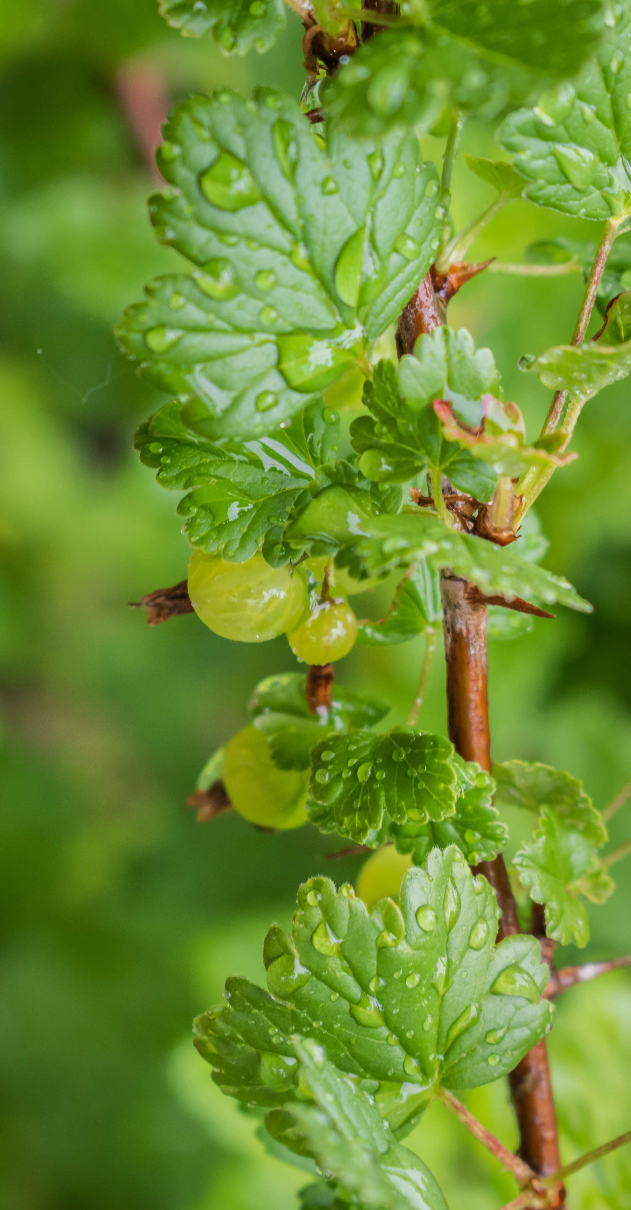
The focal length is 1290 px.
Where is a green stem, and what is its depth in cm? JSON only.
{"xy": [557, 402], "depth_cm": 11.6}
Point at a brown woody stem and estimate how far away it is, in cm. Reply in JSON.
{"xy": [480, 748], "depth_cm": 12.6}
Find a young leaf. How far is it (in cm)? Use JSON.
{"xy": [386, 995], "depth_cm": 11.3}
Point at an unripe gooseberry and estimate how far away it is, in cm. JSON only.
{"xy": [245, 597], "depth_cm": 11.9}
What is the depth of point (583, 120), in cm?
11.1
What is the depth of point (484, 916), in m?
0.116
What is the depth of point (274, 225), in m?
0.100
